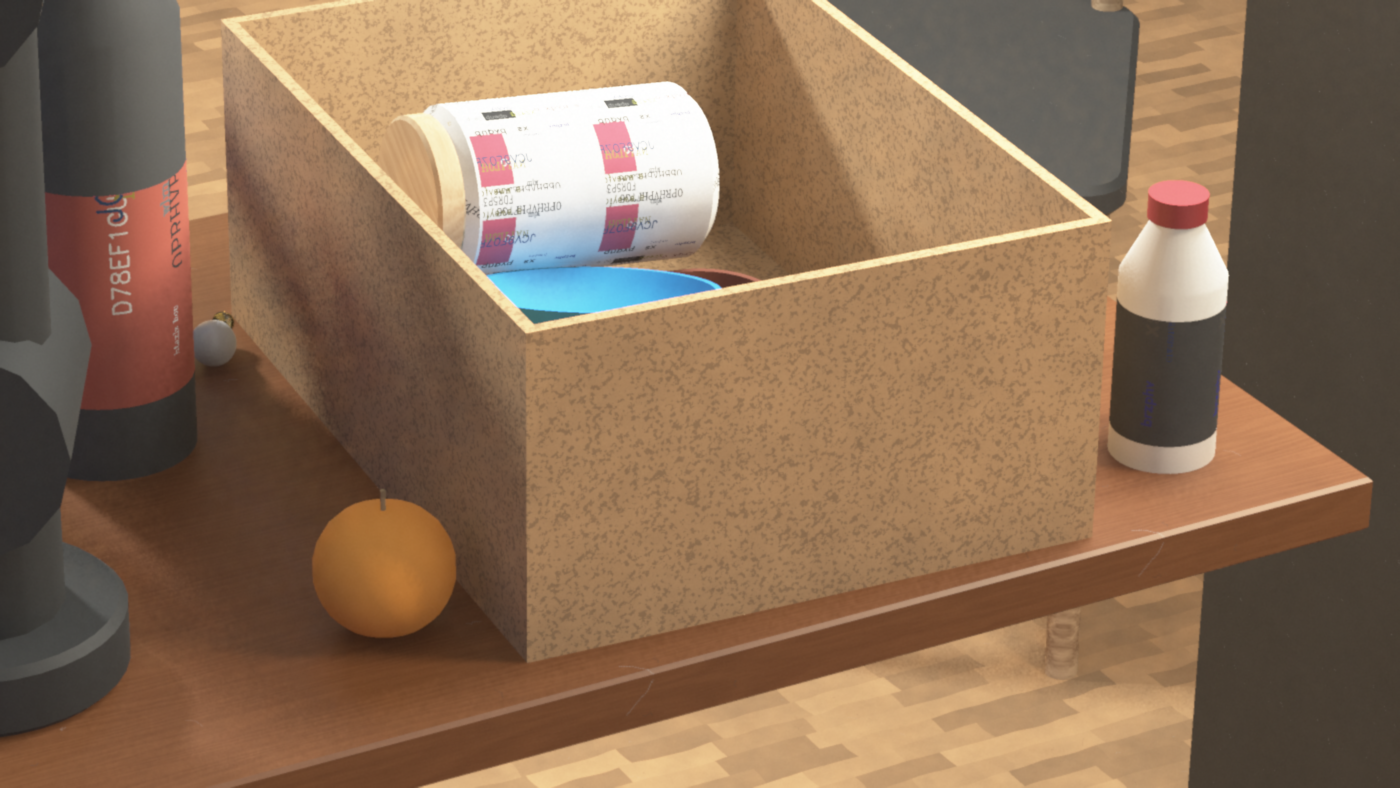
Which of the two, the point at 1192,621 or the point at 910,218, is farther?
the point at 1192,621

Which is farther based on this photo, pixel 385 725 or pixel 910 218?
pixel 910 218

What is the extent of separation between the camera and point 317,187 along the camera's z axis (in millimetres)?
2219

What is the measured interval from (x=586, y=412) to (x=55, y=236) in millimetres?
307

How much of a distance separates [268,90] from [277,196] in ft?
0.183

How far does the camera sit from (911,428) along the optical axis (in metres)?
2.107

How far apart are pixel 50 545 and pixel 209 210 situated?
2648 millimetres

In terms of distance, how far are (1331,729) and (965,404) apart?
87.6cm

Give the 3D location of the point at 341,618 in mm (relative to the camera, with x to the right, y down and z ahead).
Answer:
(-166, 104, 2068)

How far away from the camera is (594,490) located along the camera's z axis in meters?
2.044

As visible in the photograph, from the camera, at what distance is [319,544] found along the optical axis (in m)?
2.072

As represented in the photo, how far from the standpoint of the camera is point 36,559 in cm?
200.7

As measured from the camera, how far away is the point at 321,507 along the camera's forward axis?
220.0cm

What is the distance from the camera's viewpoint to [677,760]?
3688mm

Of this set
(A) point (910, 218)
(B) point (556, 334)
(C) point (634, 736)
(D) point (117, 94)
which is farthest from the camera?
(C) point (634, 736)

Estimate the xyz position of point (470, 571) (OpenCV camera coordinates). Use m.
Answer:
(-0.109, 0.084, 2.117)

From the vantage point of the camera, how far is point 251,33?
2316 mm
